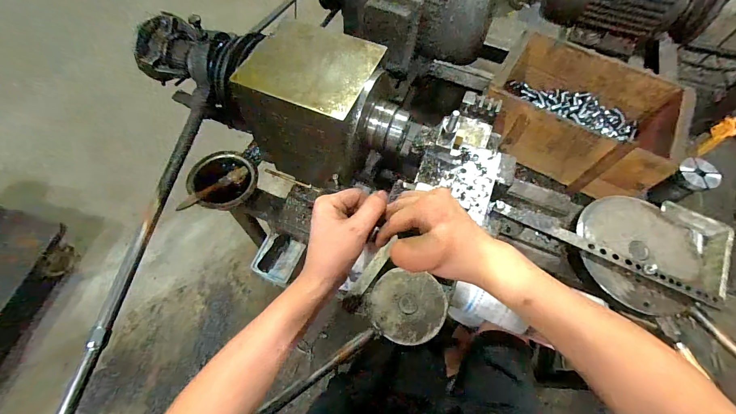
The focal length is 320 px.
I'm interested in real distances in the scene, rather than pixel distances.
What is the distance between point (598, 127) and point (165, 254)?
1600mm

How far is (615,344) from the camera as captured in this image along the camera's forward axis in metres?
0.259

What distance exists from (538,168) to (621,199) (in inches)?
7.89

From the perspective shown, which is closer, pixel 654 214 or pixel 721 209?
pixel 654 214

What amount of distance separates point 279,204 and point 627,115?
32.36 inches

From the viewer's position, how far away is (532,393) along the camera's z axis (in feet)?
1.802

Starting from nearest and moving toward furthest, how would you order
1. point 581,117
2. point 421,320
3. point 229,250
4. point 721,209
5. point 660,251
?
1. point 421,320
2. point 660,251
3. point 581,117
4. point 229,250
5. point 721,209

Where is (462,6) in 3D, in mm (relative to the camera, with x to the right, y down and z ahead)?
(179, -379, 604)

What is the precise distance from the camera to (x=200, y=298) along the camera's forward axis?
1.286 metres

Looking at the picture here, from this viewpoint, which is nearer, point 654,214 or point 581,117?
point 654,214

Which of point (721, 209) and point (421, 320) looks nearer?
point (421, 320)

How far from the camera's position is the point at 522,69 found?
79.0 centimetres

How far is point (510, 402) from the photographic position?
0.544 metres

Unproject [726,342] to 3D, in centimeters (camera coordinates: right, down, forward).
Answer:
(51.5, 19.4, 46.0)

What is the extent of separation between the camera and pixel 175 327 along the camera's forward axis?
122.3cm

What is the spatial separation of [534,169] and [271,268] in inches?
24.03

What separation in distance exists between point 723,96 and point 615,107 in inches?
67.76

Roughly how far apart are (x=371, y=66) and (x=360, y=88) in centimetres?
4.5

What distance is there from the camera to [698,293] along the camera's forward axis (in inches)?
18.14

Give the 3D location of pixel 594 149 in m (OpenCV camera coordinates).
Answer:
(0.430, -0.109, 0.608)

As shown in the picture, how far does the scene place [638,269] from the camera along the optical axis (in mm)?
473

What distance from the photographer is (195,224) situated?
58.46 inches

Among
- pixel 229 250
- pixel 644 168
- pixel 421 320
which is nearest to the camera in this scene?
pixel 421 320
